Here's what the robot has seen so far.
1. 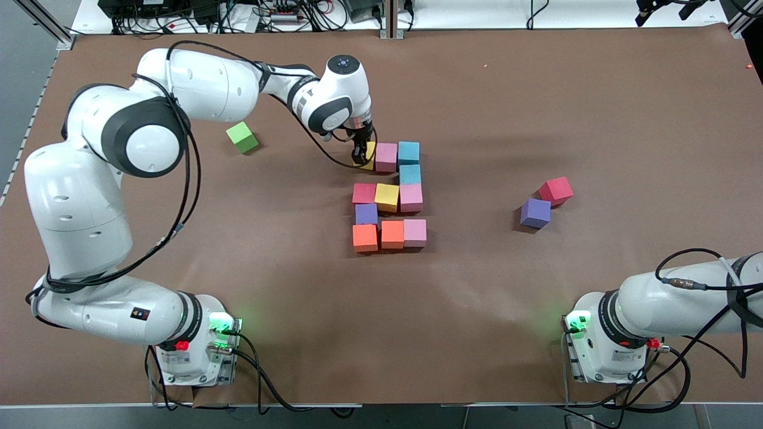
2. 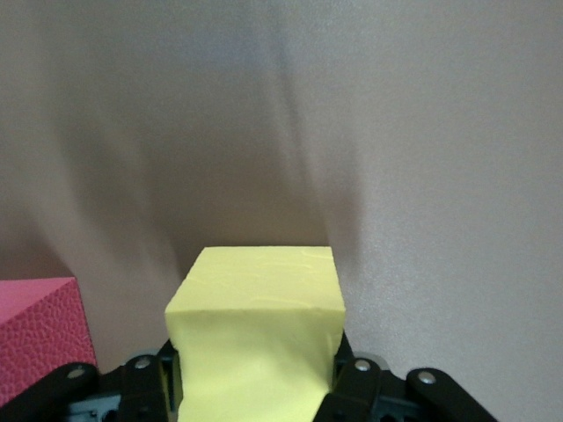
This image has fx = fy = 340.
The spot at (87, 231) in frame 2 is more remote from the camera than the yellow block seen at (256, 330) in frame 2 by 7 centimetres.
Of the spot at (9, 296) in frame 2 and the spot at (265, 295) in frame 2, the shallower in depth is the spot at (265, 295) in frame 2.
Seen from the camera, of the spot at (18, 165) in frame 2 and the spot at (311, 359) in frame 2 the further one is the spot at (18, 165) in frame 2.
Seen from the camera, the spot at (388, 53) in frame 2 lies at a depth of 15 centimetres.
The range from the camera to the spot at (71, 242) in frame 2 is 18 centimetres.
